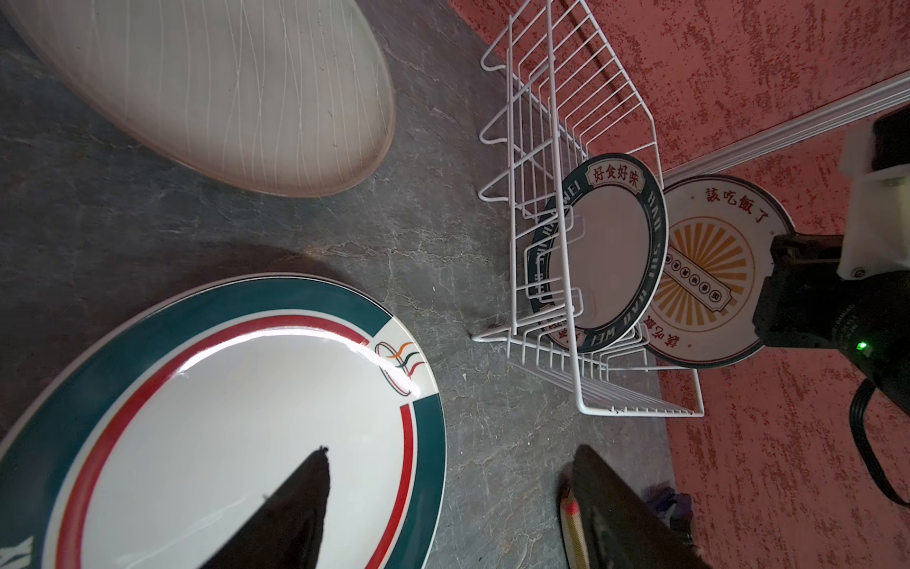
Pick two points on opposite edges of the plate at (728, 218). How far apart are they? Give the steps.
Physical size ≈ 18.3 cm
Edge pixels: (703, 367), (735, 178)
Size in the image = √((735 - 703)² + (367 - 178)²) = 192 px
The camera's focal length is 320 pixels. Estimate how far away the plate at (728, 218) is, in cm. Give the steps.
Depth = focal length × physical size / size in the image = 320 × 18.3 / 192 = 30.5 cm
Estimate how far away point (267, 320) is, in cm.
17.6
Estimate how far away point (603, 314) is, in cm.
29.4
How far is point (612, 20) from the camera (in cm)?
44.3
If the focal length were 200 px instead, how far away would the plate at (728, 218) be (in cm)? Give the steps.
Depth = focal length × physical size / size in the image = 200 × 18.3 / 192 = 19.1 cm
